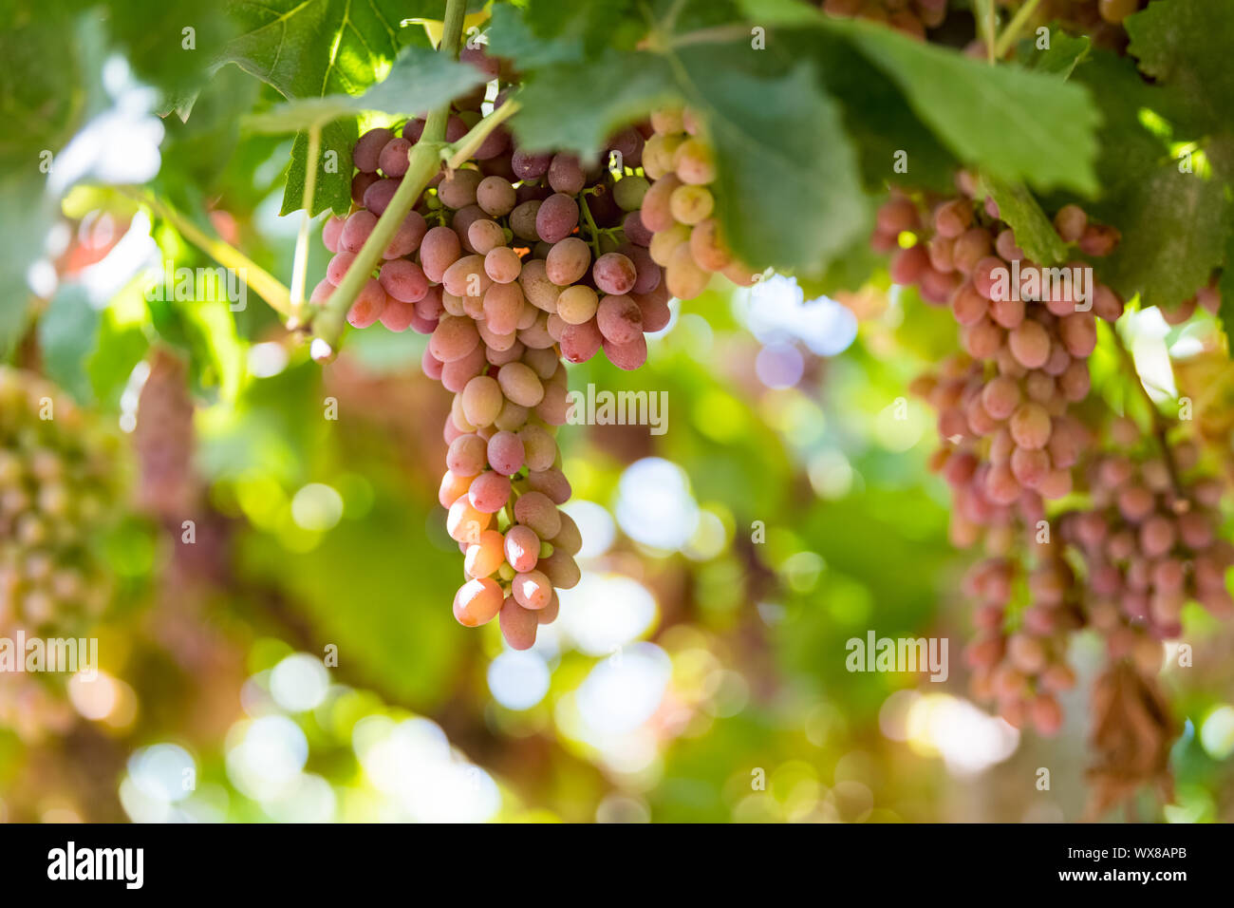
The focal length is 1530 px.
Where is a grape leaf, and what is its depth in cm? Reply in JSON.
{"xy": [748, 135], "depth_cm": 56.3}
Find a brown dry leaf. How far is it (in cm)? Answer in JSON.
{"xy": [1128, 739], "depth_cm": 97.2}
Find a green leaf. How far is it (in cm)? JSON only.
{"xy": [992, 111], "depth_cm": 54.1}
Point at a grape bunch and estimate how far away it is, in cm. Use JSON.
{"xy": [509, 331], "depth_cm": 67.3}
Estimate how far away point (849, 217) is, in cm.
53.2
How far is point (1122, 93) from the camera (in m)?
0.767
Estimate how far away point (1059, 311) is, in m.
0.762
